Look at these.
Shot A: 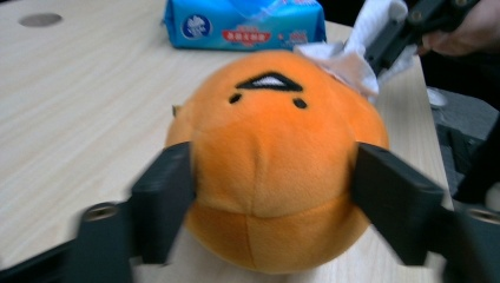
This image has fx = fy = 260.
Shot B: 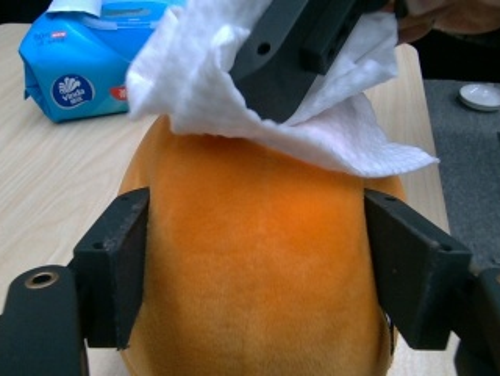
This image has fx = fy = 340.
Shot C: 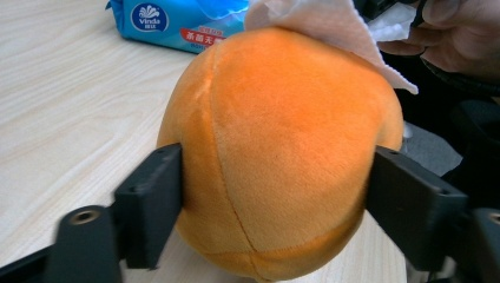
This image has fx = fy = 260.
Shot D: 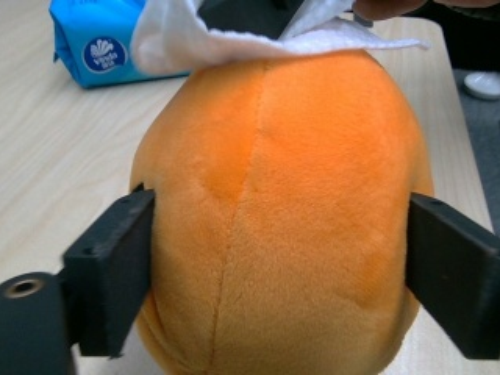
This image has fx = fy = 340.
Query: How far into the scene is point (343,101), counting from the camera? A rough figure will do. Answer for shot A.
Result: about 10 cm
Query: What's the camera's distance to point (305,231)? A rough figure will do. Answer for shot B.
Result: about 8 cm
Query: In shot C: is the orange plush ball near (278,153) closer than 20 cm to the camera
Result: yes
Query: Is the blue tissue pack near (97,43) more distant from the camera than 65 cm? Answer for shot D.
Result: no
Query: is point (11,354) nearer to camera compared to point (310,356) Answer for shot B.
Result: yes
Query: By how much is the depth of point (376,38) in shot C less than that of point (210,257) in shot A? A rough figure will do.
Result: 5 cm
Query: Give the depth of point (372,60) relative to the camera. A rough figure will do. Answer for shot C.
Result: about 11 cm
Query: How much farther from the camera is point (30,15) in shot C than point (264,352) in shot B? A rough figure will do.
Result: 19 cm
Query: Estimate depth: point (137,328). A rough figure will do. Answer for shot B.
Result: about 8 cm
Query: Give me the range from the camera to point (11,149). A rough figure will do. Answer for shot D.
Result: about 25 cm
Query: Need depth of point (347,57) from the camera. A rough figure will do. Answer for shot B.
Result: about 9 cm
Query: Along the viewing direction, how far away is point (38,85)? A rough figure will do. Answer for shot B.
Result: about 27 cm
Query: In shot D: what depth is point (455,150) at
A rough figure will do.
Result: about 24 cm
